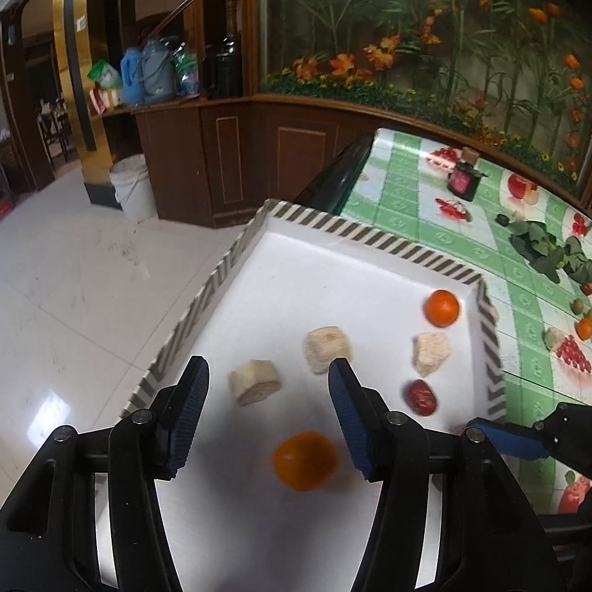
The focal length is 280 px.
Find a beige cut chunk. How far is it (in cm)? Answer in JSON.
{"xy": [325, 344], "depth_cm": 16.7}
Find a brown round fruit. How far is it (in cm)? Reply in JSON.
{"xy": [305, 461], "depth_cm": 12.0}
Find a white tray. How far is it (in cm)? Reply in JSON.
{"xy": [239, 531], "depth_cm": 11.5}
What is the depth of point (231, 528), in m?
0.12
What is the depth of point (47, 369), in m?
0.96
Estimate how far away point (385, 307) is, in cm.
22.2
